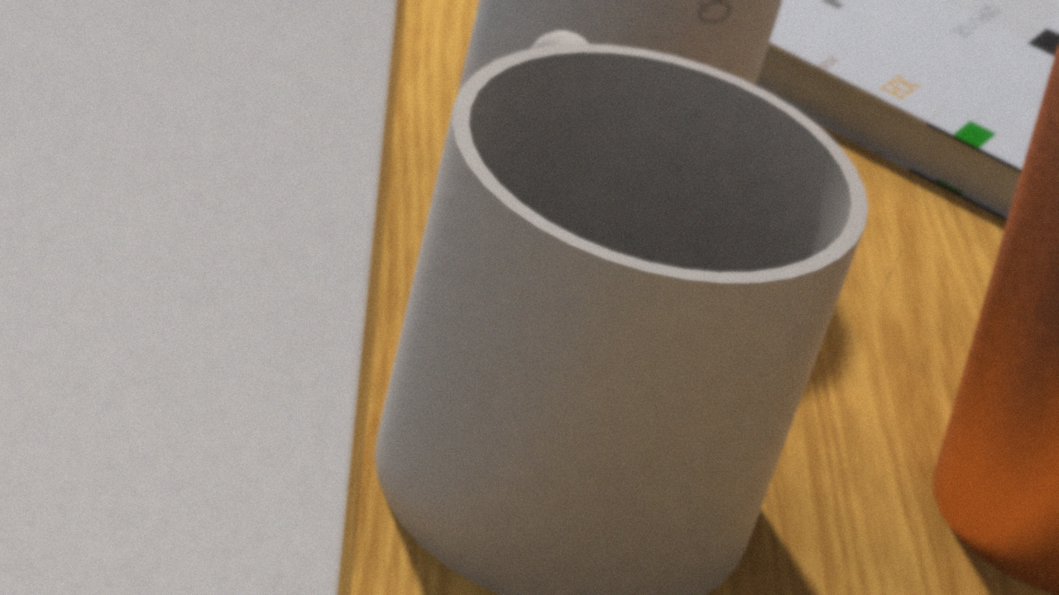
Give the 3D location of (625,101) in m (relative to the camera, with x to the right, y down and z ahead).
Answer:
(0.018, -0.037, 0.421)

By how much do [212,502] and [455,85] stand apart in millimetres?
1179

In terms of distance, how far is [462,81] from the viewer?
523 mm

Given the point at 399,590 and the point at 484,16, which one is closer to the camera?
the point at 399,590

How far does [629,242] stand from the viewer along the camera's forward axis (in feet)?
1.441

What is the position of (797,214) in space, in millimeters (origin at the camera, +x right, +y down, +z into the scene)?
(50, -15, 413)

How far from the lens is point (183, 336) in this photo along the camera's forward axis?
1839 mm

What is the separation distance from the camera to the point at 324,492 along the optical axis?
172.1 cm

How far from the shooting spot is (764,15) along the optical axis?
1.620 feet

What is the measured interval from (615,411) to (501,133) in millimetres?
66

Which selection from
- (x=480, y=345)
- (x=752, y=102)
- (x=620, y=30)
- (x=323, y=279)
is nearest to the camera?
(x=480, y=345)

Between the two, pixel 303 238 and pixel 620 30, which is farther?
pixel 303 238

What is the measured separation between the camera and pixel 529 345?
37.2 cm

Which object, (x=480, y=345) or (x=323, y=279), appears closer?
(x=480, y=345)

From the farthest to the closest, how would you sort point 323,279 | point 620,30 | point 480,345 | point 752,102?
point 323,279 → point 620,30 → point 752,102 → point 480,345

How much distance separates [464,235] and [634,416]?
4.2 cm

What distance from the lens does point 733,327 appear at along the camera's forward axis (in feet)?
1.202

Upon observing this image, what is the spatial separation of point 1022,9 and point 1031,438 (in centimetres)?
22.8

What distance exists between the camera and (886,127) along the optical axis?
55.9 centimetres

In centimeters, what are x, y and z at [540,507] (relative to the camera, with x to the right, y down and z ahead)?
(0.2, 3.7, 38.8)

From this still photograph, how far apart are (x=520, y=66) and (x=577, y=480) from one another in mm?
77

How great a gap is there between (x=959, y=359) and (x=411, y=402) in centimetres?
15.1

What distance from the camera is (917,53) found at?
580mm
